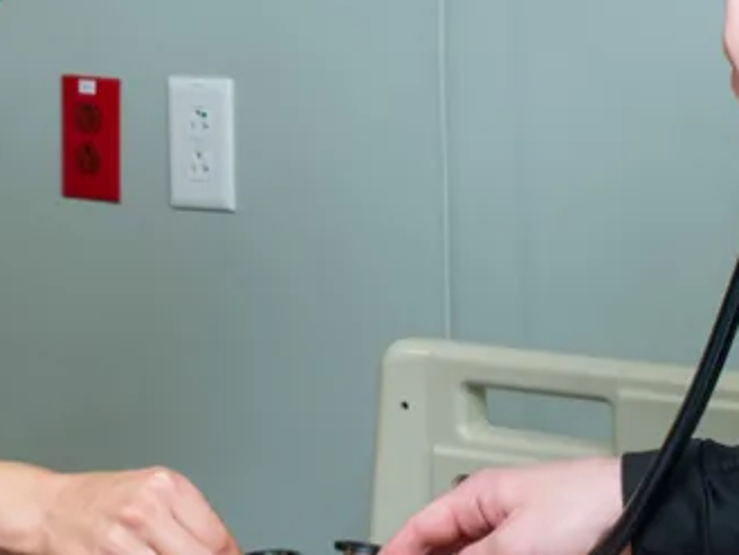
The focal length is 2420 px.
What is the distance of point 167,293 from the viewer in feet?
7.11

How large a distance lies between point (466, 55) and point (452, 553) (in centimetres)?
71

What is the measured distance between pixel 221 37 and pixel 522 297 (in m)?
0.35

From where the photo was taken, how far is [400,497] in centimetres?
180

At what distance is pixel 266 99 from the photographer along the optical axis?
209 centimetres

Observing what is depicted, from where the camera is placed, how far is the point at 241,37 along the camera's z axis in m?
2.09

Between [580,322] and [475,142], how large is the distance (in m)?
0.17

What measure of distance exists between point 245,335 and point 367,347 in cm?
12

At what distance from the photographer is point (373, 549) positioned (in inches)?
56.0

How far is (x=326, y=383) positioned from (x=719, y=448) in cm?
90

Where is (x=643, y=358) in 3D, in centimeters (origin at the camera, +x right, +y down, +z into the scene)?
(22, 7, 195)

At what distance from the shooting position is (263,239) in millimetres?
2112

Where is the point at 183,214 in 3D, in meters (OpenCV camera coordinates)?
(-0.16, -0.06, 2.15)

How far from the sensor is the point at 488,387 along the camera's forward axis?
69.3 inches

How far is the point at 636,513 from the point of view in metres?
1.20

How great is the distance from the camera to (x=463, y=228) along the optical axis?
201cm

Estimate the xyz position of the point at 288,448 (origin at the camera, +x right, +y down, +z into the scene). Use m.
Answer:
(-0.07, 0.15, 2.13)
